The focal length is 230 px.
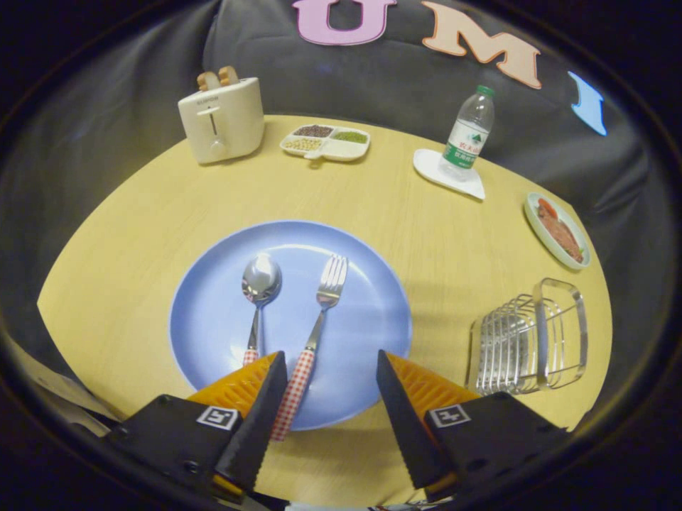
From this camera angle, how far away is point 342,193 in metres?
0.32

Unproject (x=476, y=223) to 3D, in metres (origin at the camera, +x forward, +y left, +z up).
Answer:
(0.306, -0.203, 0.057)

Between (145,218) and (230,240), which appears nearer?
(230,240)

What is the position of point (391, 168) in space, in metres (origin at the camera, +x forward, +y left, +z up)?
(0.375, -0.089, 0.175)

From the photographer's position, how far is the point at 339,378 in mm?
161

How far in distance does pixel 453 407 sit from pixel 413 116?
0.68 metres

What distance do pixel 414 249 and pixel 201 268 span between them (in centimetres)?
23.2

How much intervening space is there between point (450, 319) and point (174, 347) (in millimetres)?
259

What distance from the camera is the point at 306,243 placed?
0.24m

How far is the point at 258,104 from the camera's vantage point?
1.121ft

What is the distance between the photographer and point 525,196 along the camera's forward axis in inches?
15.23

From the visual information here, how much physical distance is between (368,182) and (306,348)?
0.28 meters

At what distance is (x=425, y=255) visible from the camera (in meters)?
0.26

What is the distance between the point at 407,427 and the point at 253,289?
0.18m

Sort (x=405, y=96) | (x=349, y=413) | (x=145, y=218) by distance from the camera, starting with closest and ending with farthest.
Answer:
(x=349, y=413) → (x=145, y=218) → (x=405, y=96)

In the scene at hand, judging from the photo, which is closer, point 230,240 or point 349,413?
point 349,413

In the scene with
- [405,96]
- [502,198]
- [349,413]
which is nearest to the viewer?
[349,413]

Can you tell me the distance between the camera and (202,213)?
28.0 cm

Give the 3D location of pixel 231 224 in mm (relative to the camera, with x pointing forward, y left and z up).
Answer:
(269, 138, 46)

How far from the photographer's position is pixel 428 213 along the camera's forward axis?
307mm

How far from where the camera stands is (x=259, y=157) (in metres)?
0.38

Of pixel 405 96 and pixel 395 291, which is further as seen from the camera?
pixel 405 96

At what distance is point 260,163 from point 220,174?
74 mm
